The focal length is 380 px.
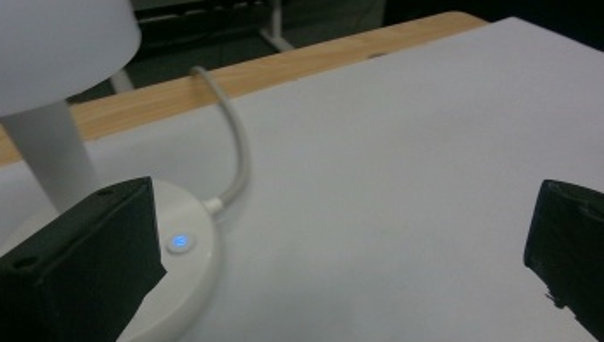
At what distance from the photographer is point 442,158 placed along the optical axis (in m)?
0.320

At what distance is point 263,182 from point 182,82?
0.198 meters

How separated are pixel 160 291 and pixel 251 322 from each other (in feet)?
0.176

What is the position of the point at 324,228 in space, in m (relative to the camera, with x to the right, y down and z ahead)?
(0.016, 0.040, 0.259)

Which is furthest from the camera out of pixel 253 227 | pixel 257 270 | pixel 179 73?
pixel 179 73

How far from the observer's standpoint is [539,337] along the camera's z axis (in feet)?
0.687

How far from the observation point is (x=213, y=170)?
29.5 cm

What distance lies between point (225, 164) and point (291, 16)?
1785mm

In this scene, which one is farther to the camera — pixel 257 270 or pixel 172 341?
pixel 257 270

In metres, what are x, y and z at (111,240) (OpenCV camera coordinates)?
(-0.037, 0.014, 0.073)

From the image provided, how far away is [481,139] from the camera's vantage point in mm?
342

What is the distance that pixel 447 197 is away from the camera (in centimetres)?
28.7

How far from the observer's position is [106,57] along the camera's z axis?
12.0 cm

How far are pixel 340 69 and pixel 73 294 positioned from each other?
39.1 centimetres

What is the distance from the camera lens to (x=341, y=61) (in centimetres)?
45.9

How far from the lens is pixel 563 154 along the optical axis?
0.332 meters

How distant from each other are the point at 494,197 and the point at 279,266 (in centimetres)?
17.7

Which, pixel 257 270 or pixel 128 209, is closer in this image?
pixel 128 209

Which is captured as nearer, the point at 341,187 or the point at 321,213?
the point at 321,213

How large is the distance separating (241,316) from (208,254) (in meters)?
0.040

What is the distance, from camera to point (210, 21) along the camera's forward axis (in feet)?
6.010

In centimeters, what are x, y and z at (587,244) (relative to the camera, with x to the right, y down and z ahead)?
(5.6, 1.4, 7.2)

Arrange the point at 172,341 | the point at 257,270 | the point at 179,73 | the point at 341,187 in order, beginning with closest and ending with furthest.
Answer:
the point at 172,341, the point at 257,270, the point at 341,187, the point at 179,73
